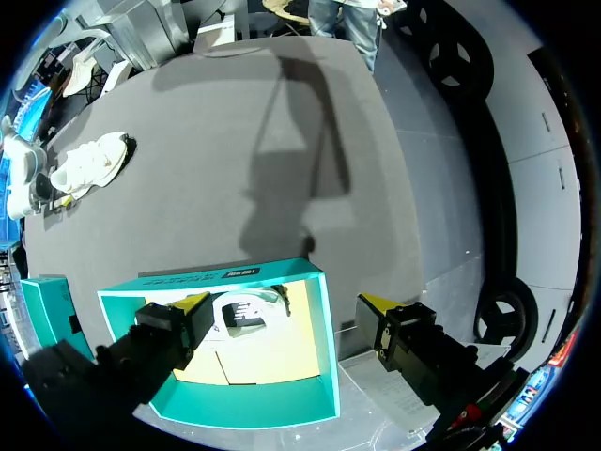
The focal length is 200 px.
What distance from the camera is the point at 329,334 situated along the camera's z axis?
23.2 centimetres

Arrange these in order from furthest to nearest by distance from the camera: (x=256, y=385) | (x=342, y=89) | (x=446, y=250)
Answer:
(x=446, y=250), (x=342, y=89), (x=256, y=385)

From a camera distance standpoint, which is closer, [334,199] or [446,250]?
[334,199]

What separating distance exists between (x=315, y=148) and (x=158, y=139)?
36.0 cm

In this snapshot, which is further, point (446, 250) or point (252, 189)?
point (446, 250)

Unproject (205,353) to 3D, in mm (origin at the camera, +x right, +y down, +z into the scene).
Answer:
(-192, 279, 334)

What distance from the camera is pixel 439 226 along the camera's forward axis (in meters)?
1.282

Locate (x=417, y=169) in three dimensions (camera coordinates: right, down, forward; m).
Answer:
(0.945, -0.423, 1.270)

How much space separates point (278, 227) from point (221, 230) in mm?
109

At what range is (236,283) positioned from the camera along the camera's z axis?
0.227 meters

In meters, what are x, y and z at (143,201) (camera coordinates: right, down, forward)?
(-0.329, -0.051, 0.341)

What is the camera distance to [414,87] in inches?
52.20

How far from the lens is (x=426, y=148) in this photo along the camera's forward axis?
4.243 ft

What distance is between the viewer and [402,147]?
126.1cm

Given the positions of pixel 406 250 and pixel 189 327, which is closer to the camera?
pixel 189 327

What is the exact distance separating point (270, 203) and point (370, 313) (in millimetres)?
307

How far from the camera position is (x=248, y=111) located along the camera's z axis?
373 mm

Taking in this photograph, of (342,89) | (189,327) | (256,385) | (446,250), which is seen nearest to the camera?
(189,327)

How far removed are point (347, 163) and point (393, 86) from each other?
162.9cm

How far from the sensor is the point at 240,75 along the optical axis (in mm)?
373

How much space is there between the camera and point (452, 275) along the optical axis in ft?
4.235

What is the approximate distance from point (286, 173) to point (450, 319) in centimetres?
201.5

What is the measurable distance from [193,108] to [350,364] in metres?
0.676
